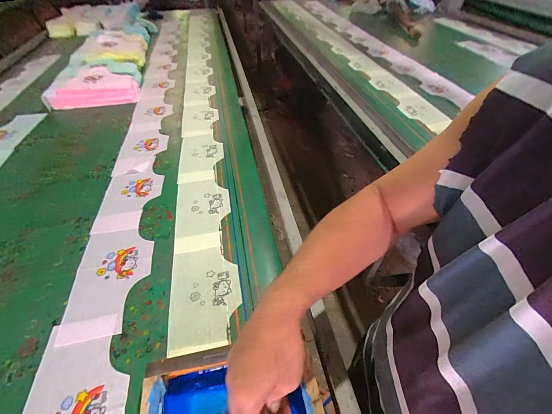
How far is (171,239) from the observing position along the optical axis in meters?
0.624

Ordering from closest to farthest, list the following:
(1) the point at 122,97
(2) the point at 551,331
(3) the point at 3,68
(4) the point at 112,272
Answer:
(2) the point at 551,331, (4) the point at 112,272, (1) the point at 122,97, (3) the point at 3,68

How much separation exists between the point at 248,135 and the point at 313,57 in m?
0.922

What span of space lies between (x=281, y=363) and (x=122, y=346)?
336 mm

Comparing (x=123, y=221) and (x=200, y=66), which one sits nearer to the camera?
(x=123, y=221)

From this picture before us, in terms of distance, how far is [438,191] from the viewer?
0.305 metres

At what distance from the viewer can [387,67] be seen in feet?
4.244

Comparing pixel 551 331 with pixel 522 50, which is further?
pixel 522 50

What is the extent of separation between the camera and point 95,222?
65.1cm

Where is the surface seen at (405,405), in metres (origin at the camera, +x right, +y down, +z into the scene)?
(0.158, 0.242, 0.324)

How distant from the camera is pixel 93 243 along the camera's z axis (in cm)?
61.8

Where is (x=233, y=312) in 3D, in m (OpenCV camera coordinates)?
(-0.081, 0.200, 0.504)

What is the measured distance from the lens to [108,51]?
1354 millimetres

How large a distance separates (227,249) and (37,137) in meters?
0.852

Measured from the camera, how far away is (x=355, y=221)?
36.5 centimetres

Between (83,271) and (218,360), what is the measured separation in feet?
1.220

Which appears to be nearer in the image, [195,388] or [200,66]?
[195,388]

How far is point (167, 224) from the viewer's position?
2.138 feet

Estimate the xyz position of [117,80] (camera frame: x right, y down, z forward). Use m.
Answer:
(-0.678, -0.544, 1.138)

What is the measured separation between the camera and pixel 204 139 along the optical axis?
35.47 inches

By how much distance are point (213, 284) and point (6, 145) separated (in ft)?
3.068

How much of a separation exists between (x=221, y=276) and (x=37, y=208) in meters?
0.549

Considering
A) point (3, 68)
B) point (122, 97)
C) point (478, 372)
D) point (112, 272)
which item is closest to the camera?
point (478, 372)
